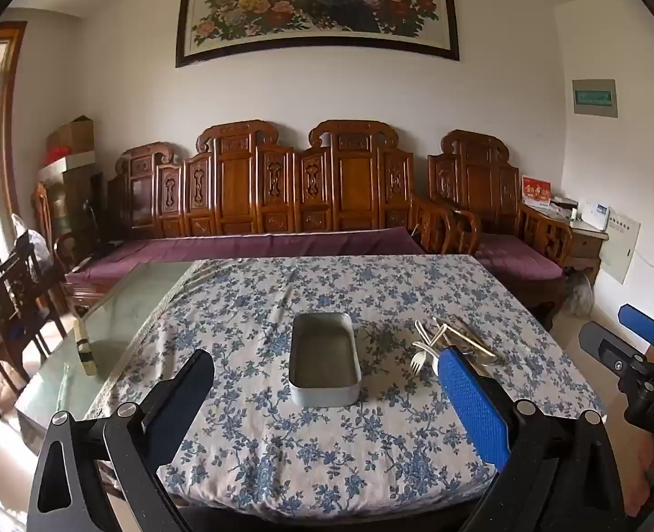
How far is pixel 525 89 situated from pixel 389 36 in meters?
1.051

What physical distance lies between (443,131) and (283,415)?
173.1 cm

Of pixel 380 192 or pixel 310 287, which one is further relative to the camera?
pixel 380 192

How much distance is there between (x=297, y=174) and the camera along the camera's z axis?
153.8 centimetres

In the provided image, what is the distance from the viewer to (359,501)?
27.4 cm

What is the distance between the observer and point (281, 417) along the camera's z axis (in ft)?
1.343

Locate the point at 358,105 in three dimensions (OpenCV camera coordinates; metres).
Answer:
(0.188, -0.948, 1.444)

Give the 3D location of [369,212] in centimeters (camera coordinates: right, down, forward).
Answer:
(24.5, -30.8, 158.3)

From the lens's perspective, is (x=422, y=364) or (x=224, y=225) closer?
(x=422, y=364)

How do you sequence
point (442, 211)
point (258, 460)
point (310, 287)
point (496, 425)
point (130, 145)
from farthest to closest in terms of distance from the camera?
point (130, 145) → point (442, 211) → point (310, 287) → point (258, 460) → point (496, 425)

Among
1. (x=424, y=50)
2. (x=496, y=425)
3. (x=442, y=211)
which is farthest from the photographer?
(x=424, y=50)

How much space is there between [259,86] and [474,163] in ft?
4.628

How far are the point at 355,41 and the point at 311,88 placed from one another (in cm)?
41.5

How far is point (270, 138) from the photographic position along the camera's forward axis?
1483 mm

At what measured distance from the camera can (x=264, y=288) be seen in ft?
2.596

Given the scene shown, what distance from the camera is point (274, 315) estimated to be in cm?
67.5

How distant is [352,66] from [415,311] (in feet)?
4.800

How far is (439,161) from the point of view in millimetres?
1520

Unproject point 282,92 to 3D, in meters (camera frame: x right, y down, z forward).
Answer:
(-0.265, -1.029, 1.405)

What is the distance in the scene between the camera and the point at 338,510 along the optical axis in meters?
0.265

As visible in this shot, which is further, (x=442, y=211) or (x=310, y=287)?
(x=442, y=211)

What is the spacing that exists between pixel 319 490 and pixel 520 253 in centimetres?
148.0

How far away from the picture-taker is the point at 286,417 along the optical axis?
16.18 inches
